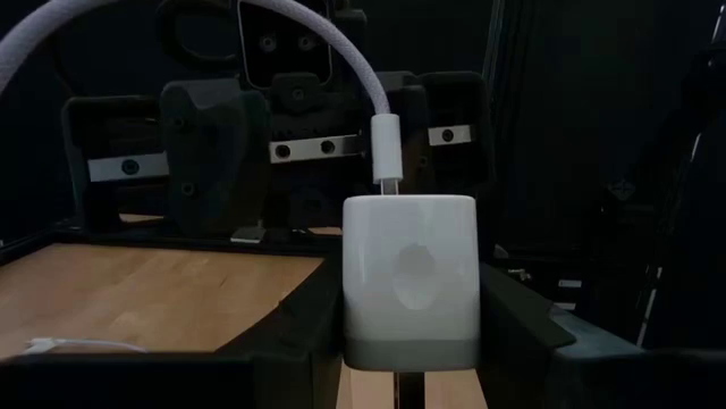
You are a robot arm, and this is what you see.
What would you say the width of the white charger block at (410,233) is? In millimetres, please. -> around 31 mm
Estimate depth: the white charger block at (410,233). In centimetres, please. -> around 8 cm
